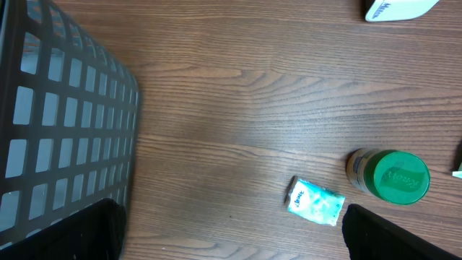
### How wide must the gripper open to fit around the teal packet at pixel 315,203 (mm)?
50

